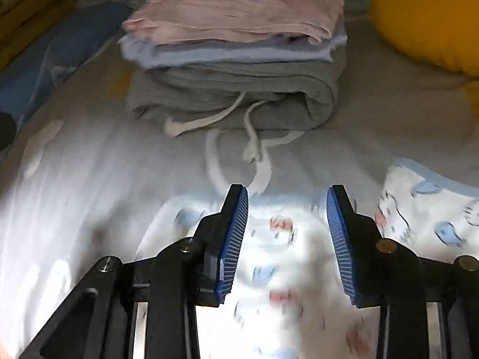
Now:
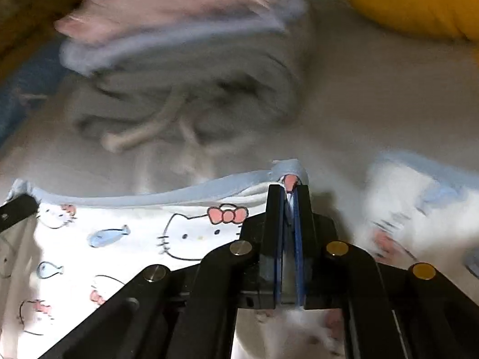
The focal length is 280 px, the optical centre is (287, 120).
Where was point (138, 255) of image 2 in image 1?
hidden
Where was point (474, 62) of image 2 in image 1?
[465, 94]
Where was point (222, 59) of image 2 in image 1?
[284, 77]
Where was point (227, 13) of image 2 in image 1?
[290, 41]
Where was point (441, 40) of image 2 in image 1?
[443, 70]
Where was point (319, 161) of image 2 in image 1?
[349, 159]
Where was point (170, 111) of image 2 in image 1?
[232, 108]
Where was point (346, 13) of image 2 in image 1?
[369, 30]
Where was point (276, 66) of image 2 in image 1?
[324, 87]
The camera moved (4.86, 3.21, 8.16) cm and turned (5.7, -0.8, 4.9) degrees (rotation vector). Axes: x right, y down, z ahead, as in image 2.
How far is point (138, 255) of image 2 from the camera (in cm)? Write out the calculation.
Same point in image 1: hidden, so can't triangulate
Estimated depth: about 11.4 cm
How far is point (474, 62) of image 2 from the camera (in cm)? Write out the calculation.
Same point in image 1: (465, 94)
Lens distortion: too large to triangulate
Estimated depth: about 21.9 cm
